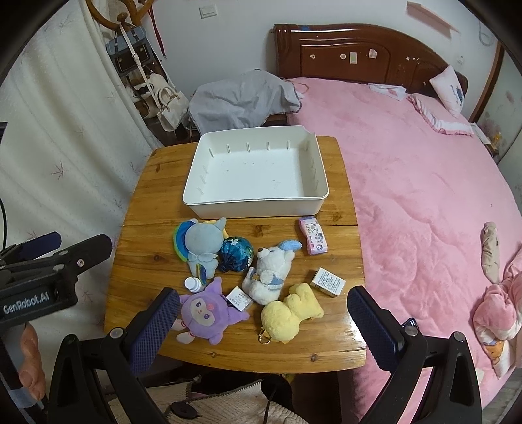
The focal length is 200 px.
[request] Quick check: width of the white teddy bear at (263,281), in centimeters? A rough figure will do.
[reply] Roughly 6 cm.
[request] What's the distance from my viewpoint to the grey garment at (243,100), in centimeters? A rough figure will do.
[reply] Roughly 82 cm.
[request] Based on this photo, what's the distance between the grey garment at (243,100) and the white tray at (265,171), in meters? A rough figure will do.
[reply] Roughly 0.56 m.
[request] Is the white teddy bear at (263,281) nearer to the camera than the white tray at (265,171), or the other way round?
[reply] The white teddy bear.
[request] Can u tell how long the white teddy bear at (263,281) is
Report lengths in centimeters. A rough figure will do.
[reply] Roughly 12 cm.
